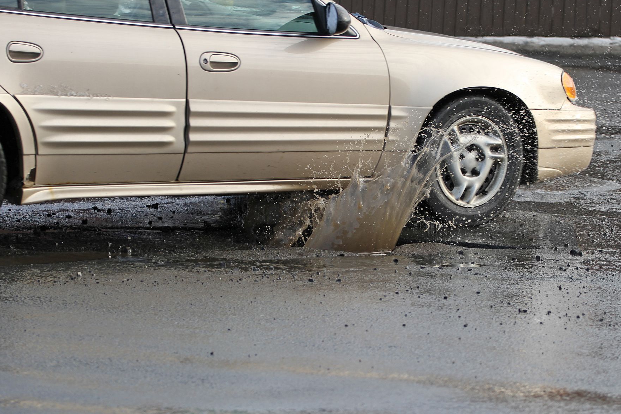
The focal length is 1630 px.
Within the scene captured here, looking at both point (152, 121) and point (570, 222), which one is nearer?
point (152, 121)

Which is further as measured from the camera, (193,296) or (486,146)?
(486,146)

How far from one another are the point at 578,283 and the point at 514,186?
94.9 inches

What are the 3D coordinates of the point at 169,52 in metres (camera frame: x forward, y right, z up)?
(8.45, -0.73, 0.80)

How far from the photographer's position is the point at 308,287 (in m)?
7.57

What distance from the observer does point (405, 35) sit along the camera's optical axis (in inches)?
391

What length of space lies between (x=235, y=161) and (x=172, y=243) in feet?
2.72

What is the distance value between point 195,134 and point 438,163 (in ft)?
5.73

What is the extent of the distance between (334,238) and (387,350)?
10.7 ft

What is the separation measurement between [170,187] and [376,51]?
1.54m

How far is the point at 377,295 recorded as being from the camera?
24.2 ft

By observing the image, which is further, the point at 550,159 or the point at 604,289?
the point at 550,159

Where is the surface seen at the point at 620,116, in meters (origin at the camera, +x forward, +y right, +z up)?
(18.71, 3.56, 1.04)

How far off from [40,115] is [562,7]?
20283 millimetres

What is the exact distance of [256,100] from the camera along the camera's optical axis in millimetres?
8828

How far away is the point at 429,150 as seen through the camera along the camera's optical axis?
383 inches

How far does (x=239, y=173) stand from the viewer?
356 inches

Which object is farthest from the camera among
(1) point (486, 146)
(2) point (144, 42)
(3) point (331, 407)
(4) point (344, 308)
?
(1) point (486, 146)

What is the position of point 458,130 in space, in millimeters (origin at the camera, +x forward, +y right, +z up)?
(9925, 898, 465)

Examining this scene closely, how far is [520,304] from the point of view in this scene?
23.9 feet

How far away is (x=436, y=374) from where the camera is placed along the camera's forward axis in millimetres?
5624

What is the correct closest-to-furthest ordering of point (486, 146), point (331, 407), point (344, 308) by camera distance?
point (331, 407)
point (344, 308)
point (486, 146)

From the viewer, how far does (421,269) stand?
27.6 feet
